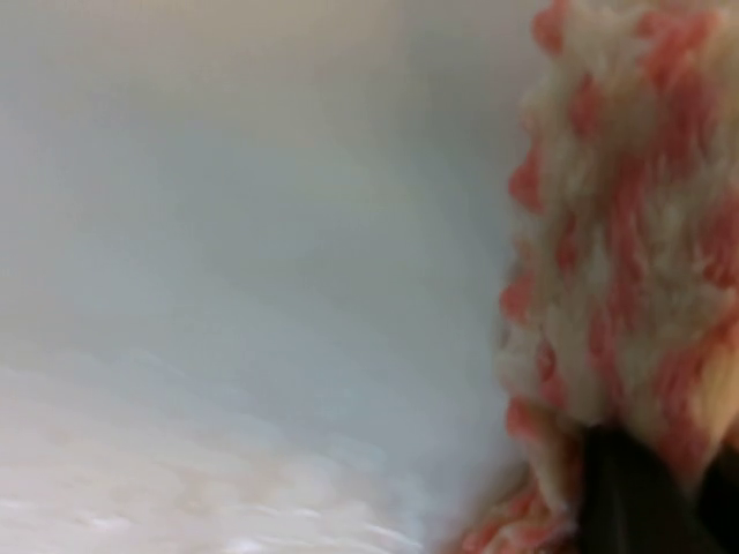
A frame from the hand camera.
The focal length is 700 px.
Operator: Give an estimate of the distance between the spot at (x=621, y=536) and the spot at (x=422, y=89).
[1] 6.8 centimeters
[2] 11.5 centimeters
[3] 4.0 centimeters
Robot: [1] 6.8 centimeters
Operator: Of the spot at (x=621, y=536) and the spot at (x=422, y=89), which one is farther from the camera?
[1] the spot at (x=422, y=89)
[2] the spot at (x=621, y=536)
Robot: [1] the spot at (x=422, y=89)
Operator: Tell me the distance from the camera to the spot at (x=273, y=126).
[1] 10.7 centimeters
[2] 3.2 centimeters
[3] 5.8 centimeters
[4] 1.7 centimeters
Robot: [1] 10.7 centimeters
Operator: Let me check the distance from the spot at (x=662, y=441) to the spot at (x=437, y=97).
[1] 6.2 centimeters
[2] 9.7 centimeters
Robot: [1] 6.2 centimeters
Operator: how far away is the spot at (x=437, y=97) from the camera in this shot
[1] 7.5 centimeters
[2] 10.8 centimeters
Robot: [2] 10.8 centimeters
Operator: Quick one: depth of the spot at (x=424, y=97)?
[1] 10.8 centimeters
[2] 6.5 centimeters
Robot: [1] 10.8 centimeters
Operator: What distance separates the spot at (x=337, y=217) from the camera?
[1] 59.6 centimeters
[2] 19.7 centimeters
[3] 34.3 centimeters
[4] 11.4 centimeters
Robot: [4] 11.4 centimeters
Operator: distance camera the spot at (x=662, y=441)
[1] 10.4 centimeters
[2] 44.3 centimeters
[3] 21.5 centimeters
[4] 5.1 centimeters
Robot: [1] 10.4 centimeters
